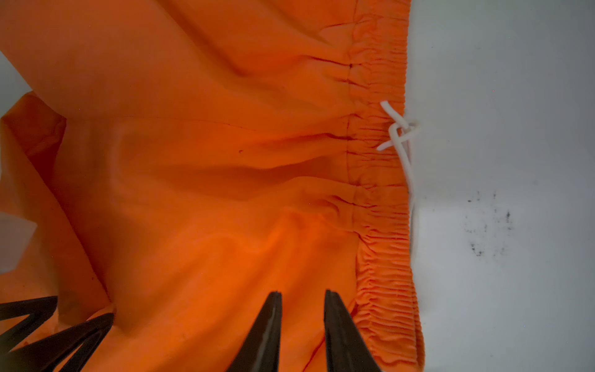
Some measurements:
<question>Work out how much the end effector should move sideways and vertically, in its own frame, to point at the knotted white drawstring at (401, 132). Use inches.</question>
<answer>The in-plane displacement from the gripper axis to the knotted white drawstring at (401, 132) amounts to 3.2 inches to the right and 1.9 inches up.</answer>
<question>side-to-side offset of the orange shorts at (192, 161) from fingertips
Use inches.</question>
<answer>For the orange shorts at (192, 161): 3.4 inches to the left.</answer>
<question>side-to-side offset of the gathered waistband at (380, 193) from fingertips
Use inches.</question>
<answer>For the gathered waistband at (380, 193): 2.5 inches to the right.</answer>
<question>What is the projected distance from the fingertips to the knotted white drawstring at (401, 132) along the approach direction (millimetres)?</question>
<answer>Around 106 millimetres forward.</answer>
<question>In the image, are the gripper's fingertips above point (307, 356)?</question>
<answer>Yes.</answer>
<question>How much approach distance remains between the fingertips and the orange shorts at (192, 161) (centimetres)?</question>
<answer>Roughly 9.7 centimetres ahead of the tips.</answer>
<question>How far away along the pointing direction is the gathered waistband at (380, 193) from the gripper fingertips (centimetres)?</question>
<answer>The gathered waistband at (380, 193) is 8.2 centimetres ahead.</answer>
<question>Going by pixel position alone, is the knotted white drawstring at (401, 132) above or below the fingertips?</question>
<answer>In the photo, the knotted white drawstring at (401, 132) is above the fingertips.</answer>
